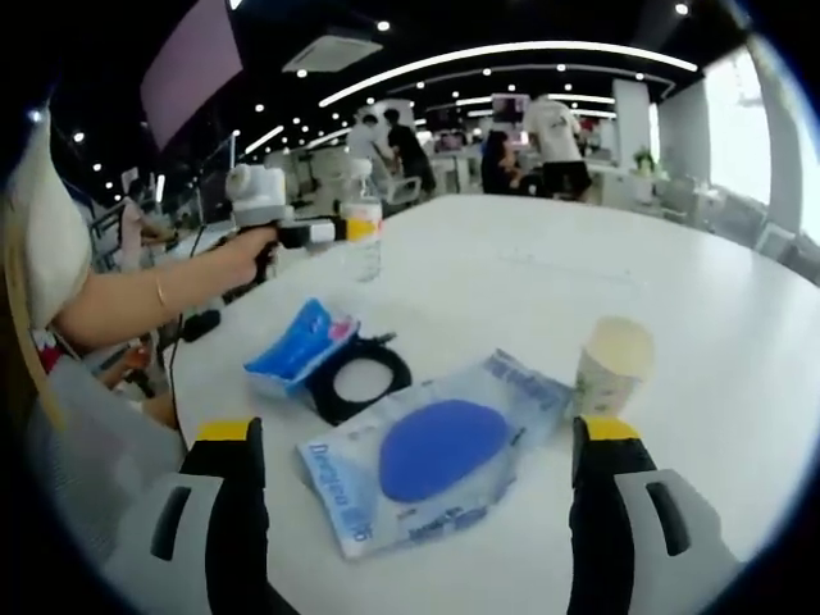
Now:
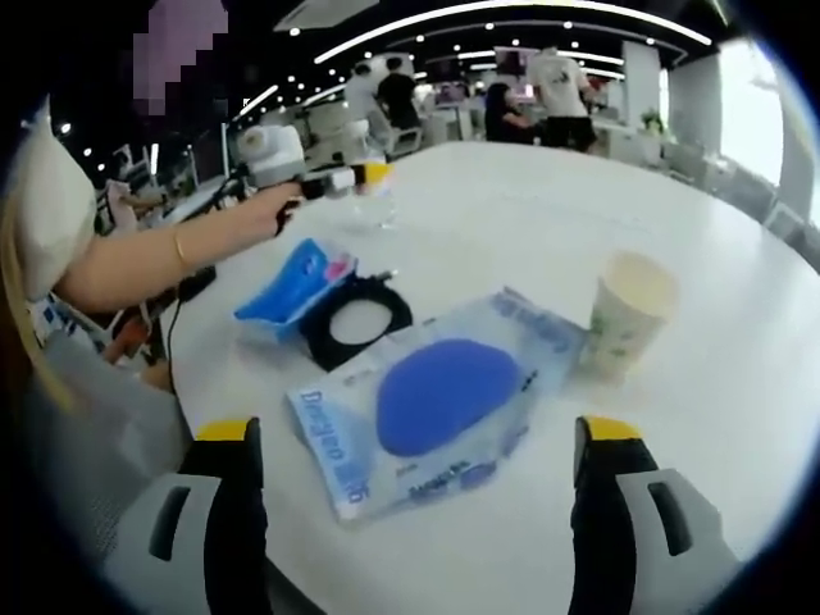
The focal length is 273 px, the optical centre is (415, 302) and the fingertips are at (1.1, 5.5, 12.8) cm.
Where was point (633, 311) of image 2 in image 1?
[612, 374]
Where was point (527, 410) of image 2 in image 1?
[515, 462]
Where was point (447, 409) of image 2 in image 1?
[443, 461]
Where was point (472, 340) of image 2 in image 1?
[466, 400]
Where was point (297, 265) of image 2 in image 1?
[304, 324]
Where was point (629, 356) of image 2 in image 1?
[611, 410]
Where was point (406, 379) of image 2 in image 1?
[406, 435]
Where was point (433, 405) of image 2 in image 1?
[430, 458]
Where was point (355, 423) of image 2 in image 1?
[359, 473]
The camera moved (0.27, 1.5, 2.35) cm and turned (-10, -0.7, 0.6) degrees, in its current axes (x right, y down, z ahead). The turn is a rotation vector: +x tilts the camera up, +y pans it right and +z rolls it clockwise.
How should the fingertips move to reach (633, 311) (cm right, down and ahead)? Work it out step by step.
In image 1: (612, 374)
Lens distortion: too large to triangulate
Depth ≈ 12.5 cm
Right of the camera ≈ 13.1 cm
Down from the camera ≈ 0.6 cm
Offset = (right, down, depth) − fingertips = (13.1, 0.6, 12.5) − (1.1, 5.5, 12.8) = (12.0, -4.9, -0.3) cm
Between the fingers? no
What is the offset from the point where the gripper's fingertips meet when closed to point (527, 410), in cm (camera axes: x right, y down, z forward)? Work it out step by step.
In image 1: (515, 462)
Lens distortion: too large to triangulate
Depth ≈ 15.9 cm
Right of the camera ≈ 7.4 cm
Down from the camera ≈ 7.1 cm
Offset = (right, down, depth) − fingertips = (7.4, 7.1, 15.9) − (1.1, 5.5, 12.8) = (6.3, 1.6, 3.1) cm
Between the fingers? no
